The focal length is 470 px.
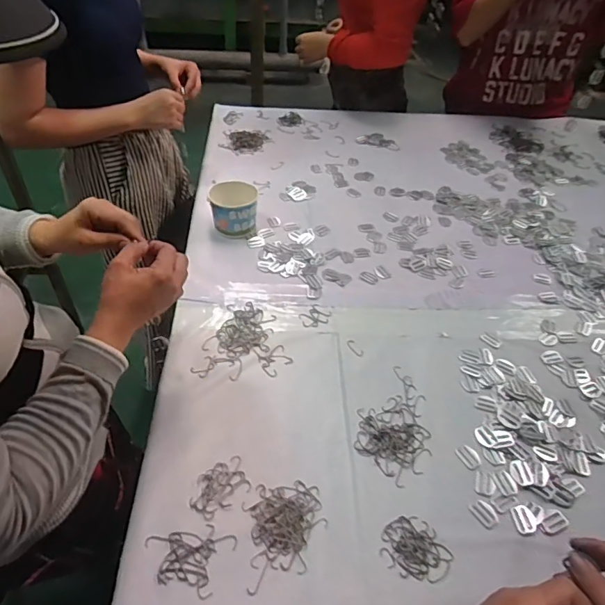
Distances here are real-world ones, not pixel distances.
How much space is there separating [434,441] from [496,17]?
1.141 metres

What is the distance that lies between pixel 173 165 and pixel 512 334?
2.701ft

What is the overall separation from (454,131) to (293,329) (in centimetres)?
84.2

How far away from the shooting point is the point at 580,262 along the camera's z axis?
0.955 metres

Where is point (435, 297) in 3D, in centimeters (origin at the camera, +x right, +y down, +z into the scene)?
(23.9, -0.8, 84.4)

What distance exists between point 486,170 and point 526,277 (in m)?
0.367

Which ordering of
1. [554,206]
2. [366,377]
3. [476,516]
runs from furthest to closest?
[554,206] → [366,377] → [476,516]

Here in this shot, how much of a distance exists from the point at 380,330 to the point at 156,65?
74.3 cm

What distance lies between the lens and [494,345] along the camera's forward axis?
781mm

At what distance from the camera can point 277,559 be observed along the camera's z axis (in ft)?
1.712

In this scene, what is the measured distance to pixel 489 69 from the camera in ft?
4.272

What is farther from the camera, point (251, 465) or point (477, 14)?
point (477, 14)

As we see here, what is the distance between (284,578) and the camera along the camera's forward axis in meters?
0.511

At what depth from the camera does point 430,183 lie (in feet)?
3.598

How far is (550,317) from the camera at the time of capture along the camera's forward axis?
836 millimetres

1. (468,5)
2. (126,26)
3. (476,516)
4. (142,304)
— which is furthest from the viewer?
(468,5)

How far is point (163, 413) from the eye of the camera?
639mm

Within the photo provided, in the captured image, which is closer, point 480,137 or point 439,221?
point 439,221

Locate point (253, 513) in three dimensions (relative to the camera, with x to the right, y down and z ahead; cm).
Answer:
(-5.8, 24.9, 55.5)

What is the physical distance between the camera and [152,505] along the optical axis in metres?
0.552

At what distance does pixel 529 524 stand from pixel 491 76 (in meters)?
1.185

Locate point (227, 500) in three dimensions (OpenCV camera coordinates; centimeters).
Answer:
(-9.0, 23.7, 56.3)

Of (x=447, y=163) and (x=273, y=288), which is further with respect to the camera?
(x=447, y=163)
